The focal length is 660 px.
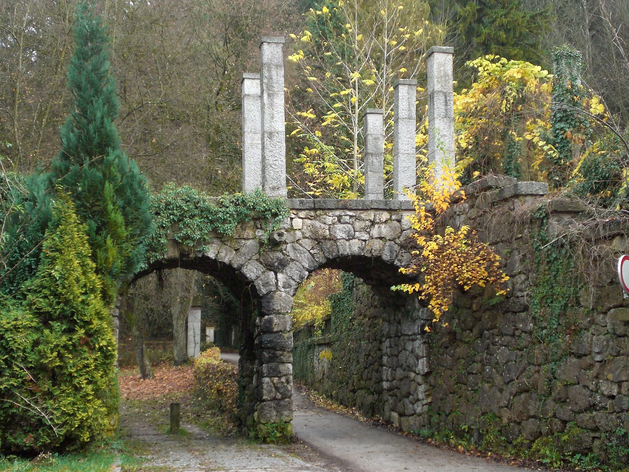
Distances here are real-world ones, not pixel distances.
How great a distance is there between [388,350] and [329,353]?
458cm

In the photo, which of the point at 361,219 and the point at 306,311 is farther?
the point at 306,311

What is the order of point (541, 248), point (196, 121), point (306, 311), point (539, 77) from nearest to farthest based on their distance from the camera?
point (541, 248), point (539, 77), point (196, 121), point (306, 311)

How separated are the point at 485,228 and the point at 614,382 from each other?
2765mm

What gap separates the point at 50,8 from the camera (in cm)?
1339

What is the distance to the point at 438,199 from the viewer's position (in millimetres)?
9164

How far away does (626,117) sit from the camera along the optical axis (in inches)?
606

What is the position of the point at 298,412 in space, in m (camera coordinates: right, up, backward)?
(-0.35, -3.71, -13.95)

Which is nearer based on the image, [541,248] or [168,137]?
[541,248]

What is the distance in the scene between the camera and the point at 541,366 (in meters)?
7.24

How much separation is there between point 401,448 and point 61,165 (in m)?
5.84

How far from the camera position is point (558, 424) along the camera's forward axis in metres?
6.89

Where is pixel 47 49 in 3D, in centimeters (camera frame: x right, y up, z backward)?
(-538, 376, -1339)

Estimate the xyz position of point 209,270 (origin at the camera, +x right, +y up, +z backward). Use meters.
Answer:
(-1.70, -0.56, -10.76)

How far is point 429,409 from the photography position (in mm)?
9906

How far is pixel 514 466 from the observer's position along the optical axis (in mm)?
7176

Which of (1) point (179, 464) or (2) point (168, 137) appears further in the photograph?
(2) point (168, 137)

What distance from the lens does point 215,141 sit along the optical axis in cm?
1723

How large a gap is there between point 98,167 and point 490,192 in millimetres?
4946

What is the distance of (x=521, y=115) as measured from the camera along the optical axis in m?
11.5

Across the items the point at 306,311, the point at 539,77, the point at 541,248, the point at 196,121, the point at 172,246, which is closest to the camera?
the point at 541,248

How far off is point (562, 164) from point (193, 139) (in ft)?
30.8

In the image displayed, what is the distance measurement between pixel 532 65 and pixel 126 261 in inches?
332
